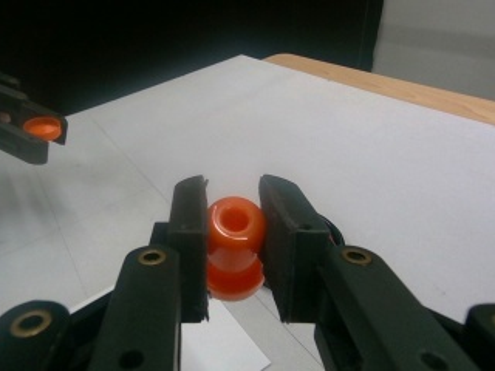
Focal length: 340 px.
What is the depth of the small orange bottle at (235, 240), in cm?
9.9
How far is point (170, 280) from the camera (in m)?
0.062
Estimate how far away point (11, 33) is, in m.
0.507
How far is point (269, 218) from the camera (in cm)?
8.8
